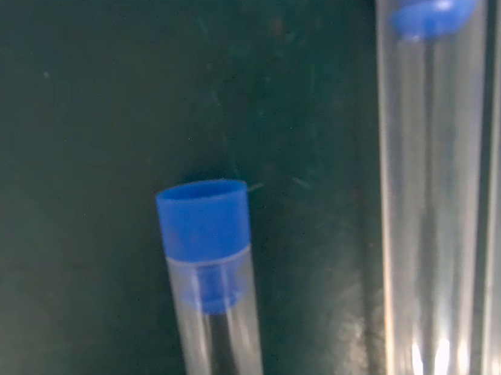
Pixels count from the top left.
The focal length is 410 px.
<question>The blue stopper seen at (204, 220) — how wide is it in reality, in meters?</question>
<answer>0.015</answer>
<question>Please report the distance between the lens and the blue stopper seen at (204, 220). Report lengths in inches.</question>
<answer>2.8</answer>
